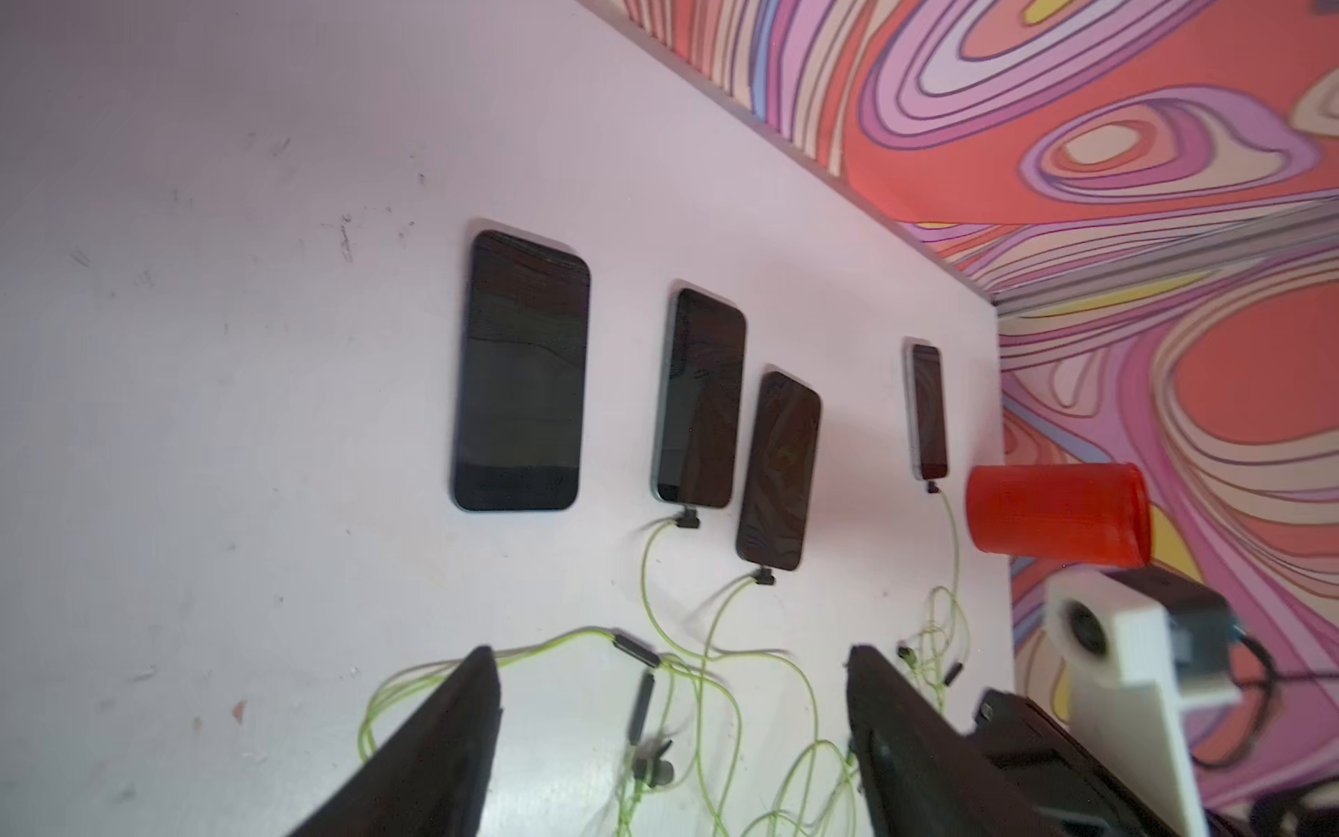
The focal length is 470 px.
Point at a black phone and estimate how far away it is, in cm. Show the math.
Position in the image: (774, 515)
Edge pixels: (766, 565), (794, 380)
Size in the image = sqrt((794 - 766)^2 + (565 - 380)^2) = 187 px
Actual size: about 14.9 cm
Depth = focal length * actual size / size in the image = 470 * 14.9 / 187 = 37.4 cm
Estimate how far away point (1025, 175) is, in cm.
51.4
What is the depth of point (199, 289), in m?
0.198
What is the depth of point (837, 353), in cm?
46.5
